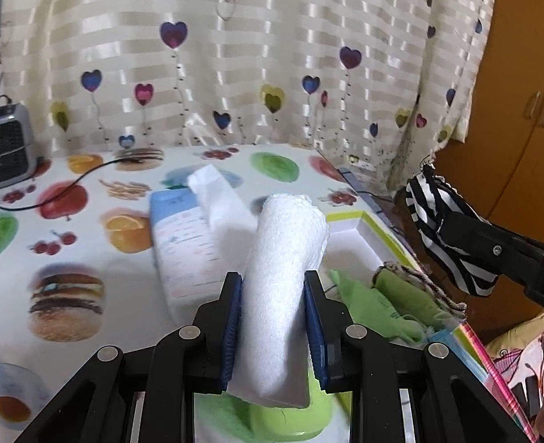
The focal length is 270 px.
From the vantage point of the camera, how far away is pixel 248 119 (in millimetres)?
643

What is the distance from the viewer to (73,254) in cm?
25.8

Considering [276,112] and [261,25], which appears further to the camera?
[276,112]

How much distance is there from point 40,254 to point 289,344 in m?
0.318

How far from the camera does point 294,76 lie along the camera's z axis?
58.2 cm

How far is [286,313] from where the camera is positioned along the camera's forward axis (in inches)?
3.90

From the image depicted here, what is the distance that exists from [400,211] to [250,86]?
33.08 inches

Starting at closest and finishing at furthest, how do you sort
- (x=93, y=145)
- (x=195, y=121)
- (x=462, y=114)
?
(x=93, y=145), (x=195, y=121), (x=462, y=114)

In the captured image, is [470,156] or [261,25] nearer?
[261,25]

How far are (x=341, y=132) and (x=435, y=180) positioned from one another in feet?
2.344

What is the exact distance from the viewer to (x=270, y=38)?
52.0 centimetres

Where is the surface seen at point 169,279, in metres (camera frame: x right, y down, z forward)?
(-0.080, 0.046, 0.202)

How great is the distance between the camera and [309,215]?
135 mm

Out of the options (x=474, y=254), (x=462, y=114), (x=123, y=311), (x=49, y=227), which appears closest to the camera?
(x=474, y=254)

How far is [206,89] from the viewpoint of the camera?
556mm

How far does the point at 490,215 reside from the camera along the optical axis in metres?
0.728

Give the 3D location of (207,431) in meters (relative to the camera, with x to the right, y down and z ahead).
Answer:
(-0.050, 0.165, 0.164)

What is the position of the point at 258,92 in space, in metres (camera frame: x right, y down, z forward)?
(-0.033, -0.311, 0.614)

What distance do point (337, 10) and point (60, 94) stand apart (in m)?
0.671

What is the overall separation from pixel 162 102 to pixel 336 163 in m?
0.554

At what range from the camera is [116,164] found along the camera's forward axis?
410 millimetres

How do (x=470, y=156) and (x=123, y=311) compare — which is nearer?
(x=123, y=311)
